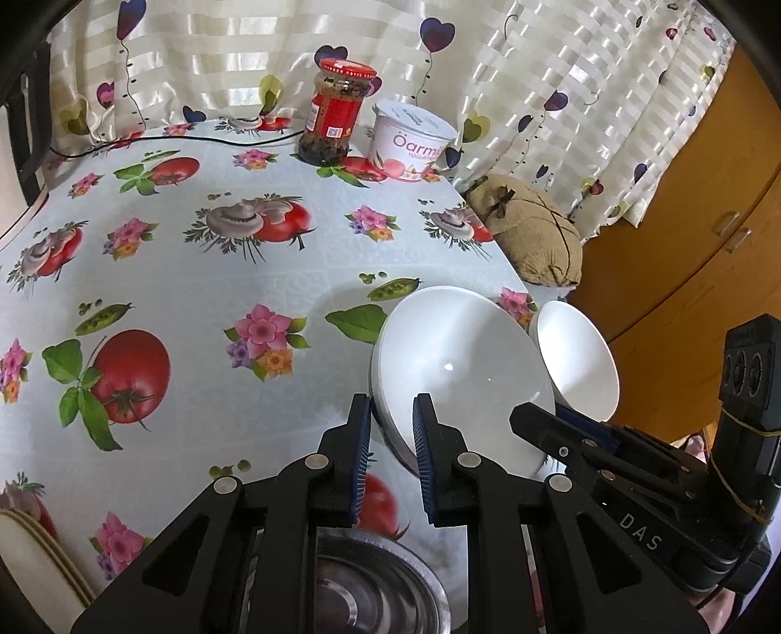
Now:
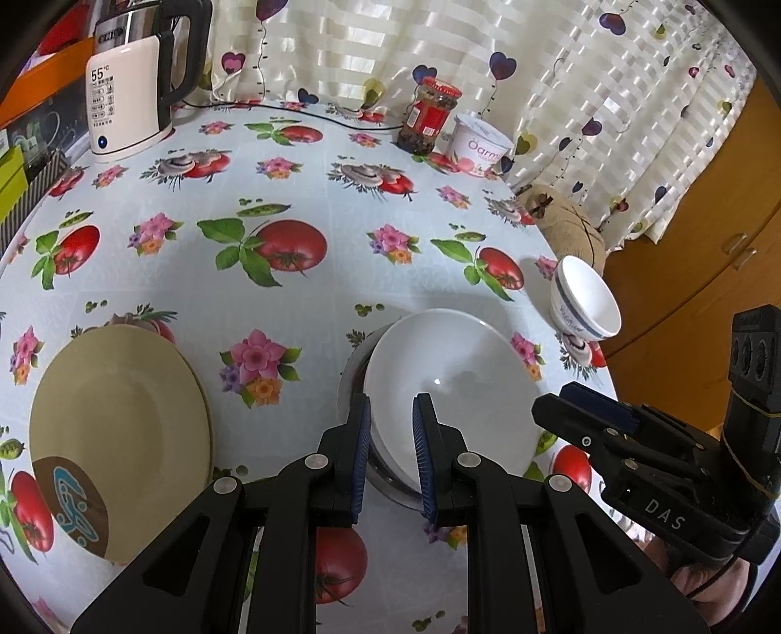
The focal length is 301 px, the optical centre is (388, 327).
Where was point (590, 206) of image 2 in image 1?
[558, 191]
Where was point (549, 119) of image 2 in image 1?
[503, 94]
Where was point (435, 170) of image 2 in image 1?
[350, 185]
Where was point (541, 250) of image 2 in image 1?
[504, 279]
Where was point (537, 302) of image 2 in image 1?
hidden
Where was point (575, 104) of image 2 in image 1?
[535, 73]
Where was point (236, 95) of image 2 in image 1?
[117, 131]
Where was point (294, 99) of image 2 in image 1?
[180, 120]
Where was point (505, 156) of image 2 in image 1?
[450, 147]
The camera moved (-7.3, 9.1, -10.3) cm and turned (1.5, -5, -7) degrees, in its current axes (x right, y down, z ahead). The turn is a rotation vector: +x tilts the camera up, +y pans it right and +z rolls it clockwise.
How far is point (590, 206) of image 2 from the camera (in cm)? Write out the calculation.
In image 1: (558, 191)
Lens distortion: too large to triangulate
Estimated depth ≈ 74.9 cm
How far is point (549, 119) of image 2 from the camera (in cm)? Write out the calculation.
In image 1: (503, 94)
Lens distortion: too large to triangulate
Estimated depth ≈ 48.5 cm
